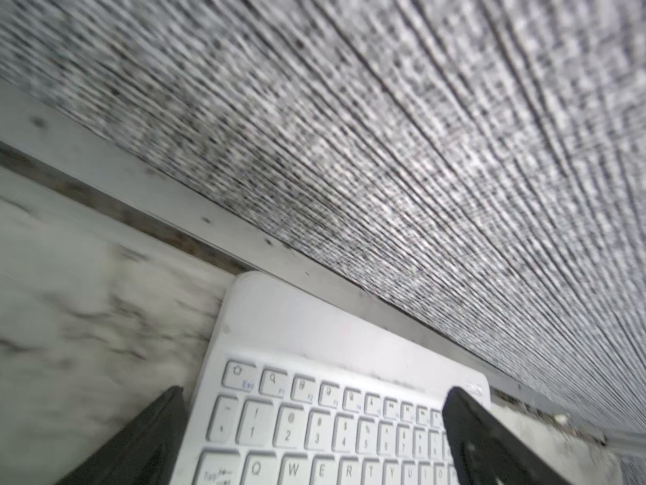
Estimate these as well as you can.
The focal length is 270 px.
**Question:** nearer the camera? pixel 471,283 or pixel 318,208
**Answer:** pixel 318,208

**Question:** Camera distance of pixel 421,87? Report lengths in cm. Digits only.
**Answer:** 7.9

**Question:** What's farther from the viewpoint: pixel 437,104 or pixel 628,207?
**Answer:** pixel 628,207

